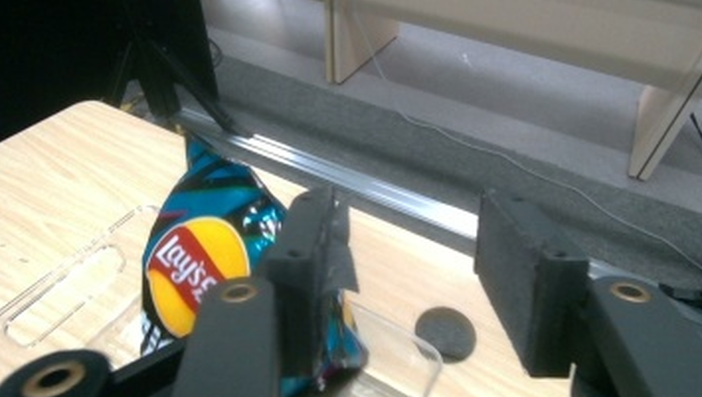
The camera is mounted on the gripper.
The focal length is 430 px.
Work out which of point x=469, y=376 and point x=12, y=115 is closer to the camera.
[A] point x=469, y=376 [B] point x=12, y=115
A

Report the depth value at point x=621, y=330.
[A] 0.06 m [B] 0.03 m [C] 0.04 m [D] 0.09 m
A

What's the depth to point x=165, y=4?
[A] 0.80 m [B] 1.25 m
B

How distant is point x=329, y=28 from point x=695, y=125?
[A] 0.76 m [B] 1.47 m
B

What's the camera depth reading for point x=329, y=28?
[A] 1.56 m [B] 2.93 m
A

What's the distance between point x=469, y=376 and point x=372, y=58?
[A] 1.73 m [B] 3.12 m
A

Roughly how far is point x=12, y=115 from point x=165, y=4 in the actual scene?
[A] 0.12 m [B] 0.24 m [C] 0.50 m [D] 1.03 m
C

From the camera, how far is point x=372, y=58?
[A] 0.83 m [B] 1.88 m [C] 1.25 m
B

